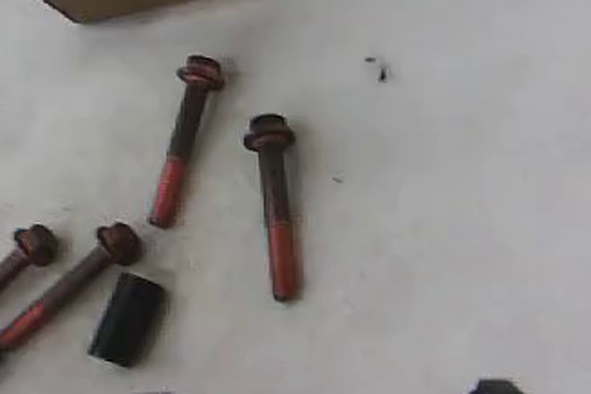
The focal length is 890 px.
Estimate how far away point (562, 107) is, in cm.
31.2
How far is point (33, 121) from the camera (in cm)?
42.6
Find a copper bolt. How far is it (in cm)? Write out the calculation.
Location: (201, 73)
Edge pixels: (149, 219), (208, 58)
Span in the image = √((208 − 149)² + (219 − 58)²) = 171 px
Real span ≈ 7.3 cm
Depth = focal length × real span ÷ span in the image = 890 × 7.3 ÷ 171 = 38.0 cm
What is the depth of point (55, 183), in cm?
40.5
